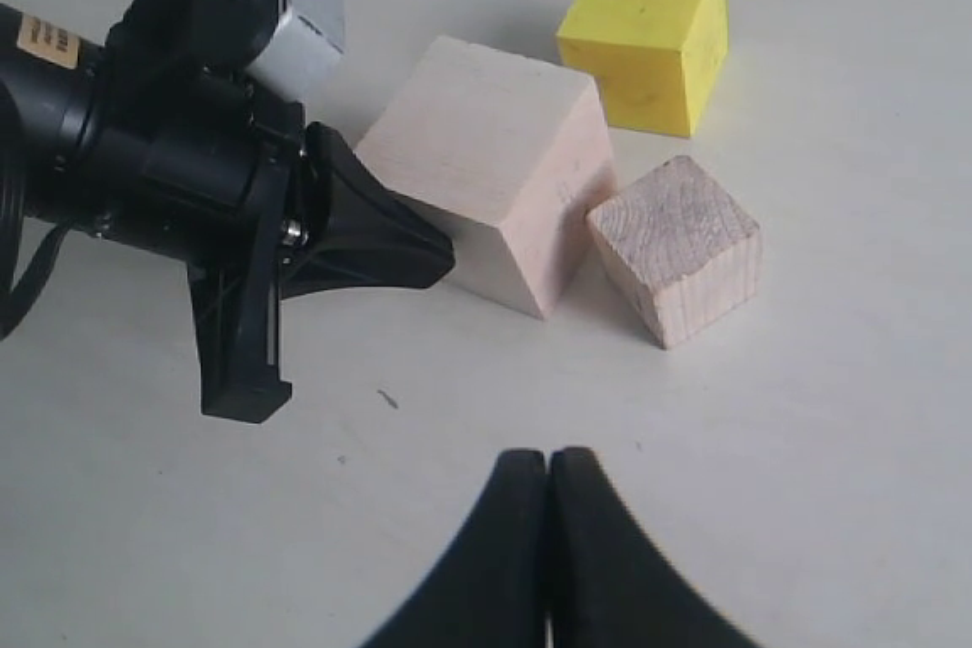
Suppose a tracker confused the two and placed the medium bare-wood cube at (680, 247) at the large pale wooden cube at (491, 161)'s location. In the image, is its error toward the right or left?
left
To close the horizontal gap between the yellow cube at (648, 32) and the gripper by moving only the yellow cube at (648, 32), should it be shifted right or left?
left
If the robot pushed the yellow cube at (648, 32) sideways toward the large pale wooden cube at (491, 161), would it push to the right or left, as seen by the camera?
left
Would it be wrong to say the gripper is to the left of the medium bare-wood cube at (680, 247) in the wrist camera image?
no
